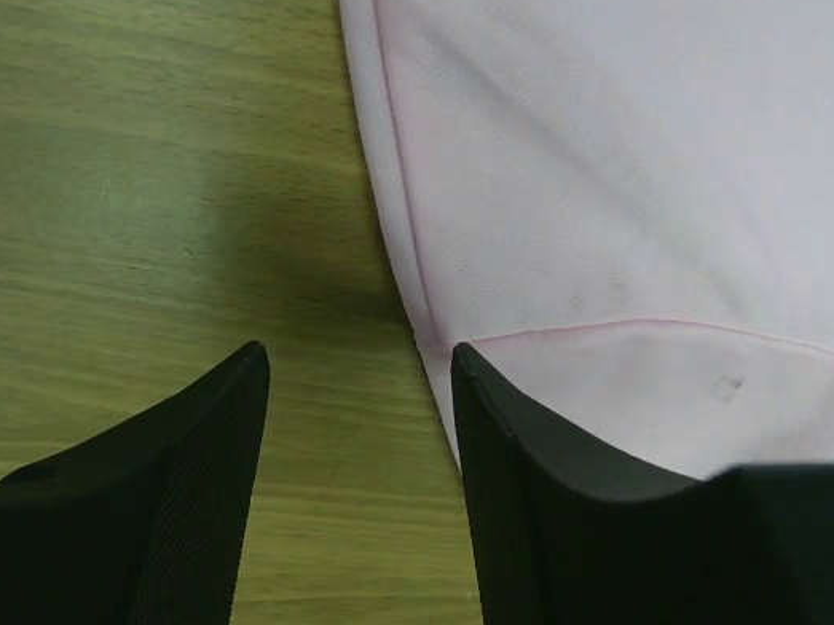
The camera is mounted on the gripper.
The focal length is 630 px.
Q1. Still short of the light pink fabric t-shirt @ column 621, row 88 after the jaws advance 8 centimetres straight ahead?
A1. no

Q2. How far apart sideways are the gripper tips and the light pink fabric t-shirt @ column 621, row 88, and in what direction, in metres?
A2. right by 0.062 metres

